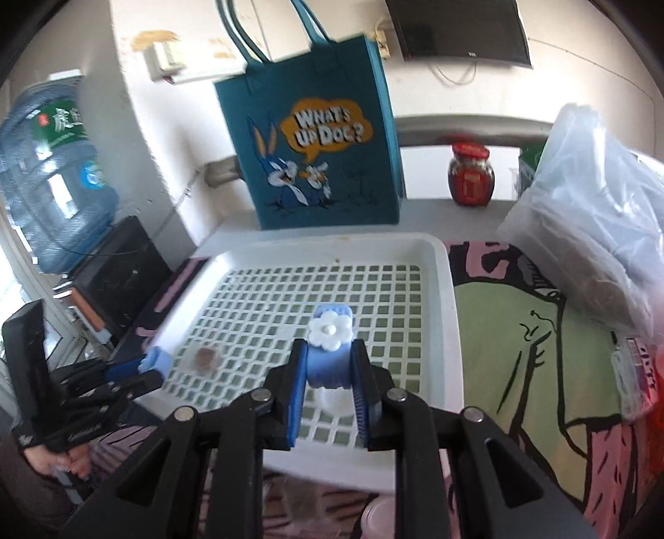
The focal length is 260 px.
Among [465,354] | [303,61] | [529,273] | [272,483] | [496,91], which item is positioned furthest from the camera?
[496,91]

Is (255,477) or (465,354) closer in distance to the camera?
(255,477)

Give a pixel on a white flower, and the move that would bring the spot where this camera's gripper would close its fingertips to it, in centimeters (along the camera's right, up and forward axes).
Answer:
(331, 330), offset (0.0, 1.3, -1.2)

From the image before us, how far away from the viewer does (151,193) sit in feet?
1.432

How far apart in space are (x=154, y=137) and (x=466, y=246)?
58.1 cm

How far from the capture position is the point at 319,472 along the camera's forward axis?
123 mm

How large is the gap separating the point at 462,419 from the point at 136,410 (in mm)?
336

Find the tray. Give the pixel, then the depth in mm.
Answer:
(450,290), 208 mm

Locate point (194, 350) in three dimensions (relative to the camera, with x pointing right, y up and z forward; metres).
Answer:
(-0.156, -0.081, 0.257)

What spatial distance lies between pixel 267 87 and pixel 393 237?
11.72 inches

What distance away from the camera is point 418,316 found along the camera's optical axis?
226mm

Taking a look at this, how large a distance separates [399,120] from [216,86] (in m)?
0.315

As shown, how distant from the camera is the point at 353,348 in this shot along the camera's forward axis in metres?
0.111

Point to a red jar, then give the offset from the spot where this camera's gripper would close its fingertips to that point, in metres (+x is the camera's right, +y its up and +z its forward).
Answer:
[471, 174], offset (0.223, 0.202, 0.201)

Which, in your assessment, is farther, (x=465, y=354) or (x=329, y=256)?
(x=329, y=256)

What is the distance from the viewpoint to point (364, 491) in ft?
0.436

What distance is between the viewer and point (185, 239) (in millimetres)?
501

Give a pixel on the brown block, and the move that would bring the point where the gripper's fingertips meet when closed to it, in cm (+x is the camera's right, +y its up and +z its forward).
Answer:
(206, 358), offset (-13.2, -4.7, 11.2)

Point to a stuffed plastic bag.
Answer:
(598, 232)

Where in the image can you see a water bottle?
(50, 174)

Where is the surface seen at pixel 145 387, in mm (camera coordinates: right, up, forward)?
(-157, -93, 162)

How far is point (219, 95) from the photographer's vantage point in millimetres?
300

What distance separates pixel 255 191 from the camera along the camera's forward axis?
0.422 meters
